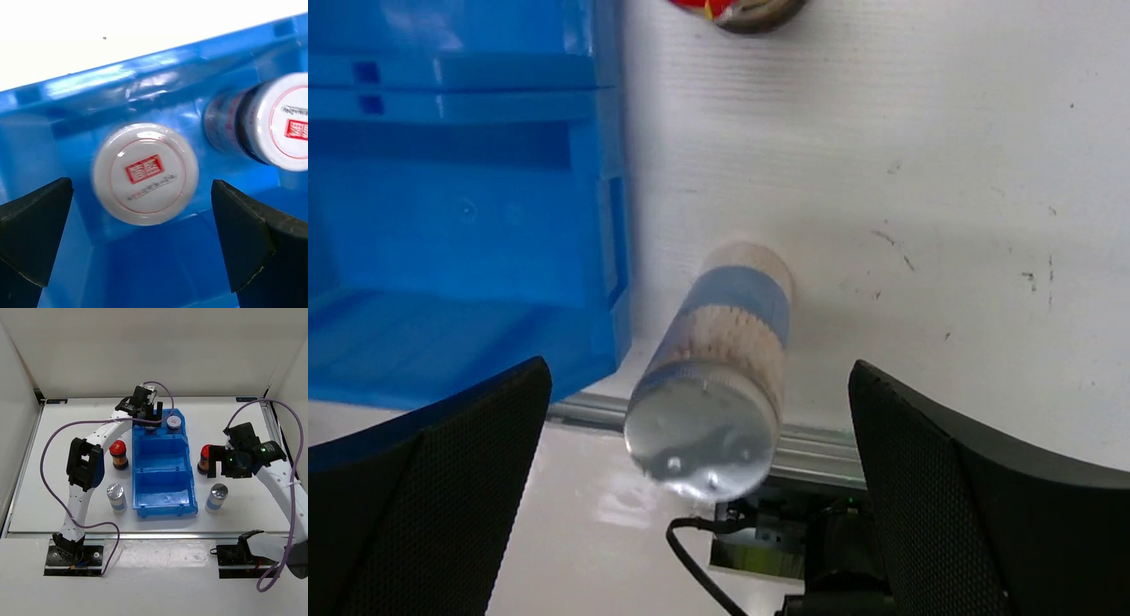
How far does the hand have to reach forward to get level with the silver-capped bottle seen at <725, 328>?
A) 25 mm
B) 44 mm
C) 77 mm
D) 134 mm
B

